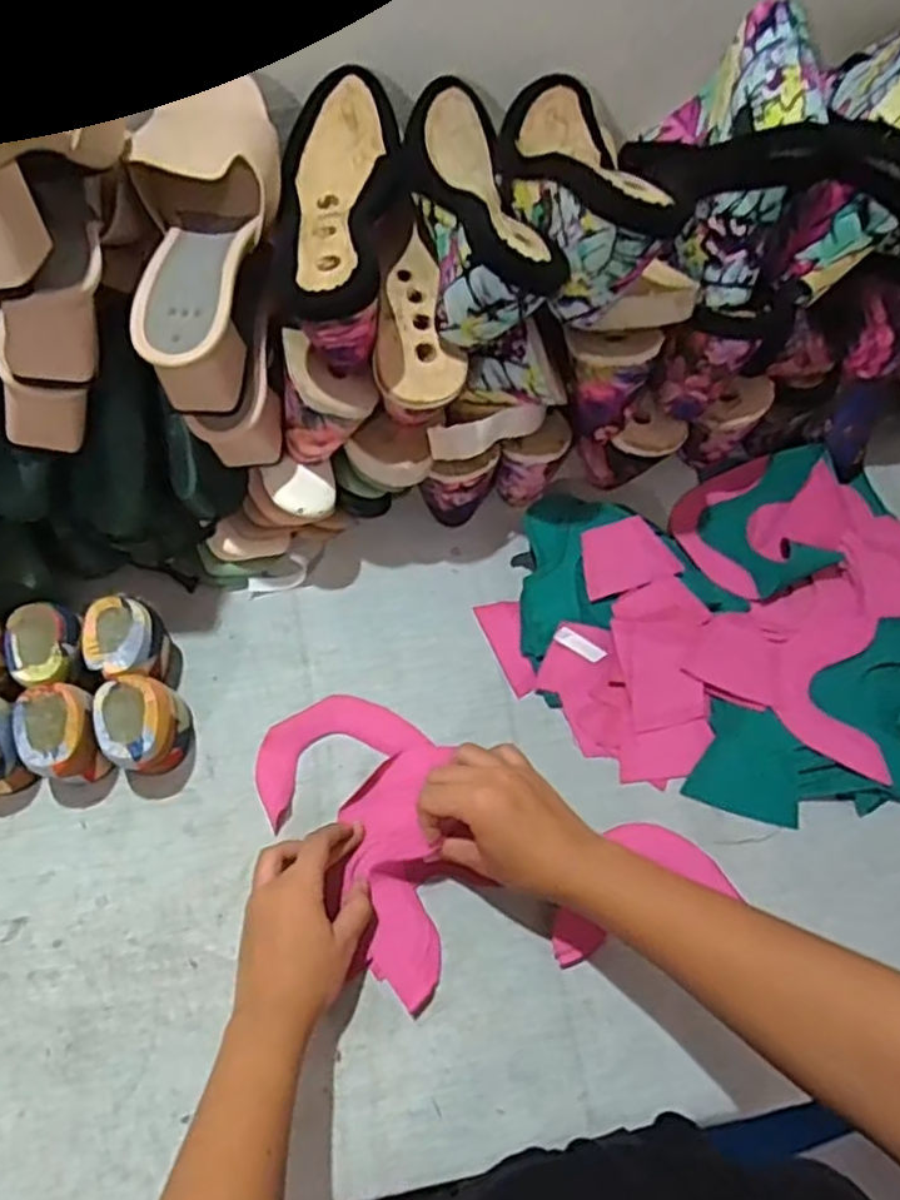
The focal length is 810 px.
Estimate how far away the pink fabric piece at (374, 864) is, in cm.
55.9
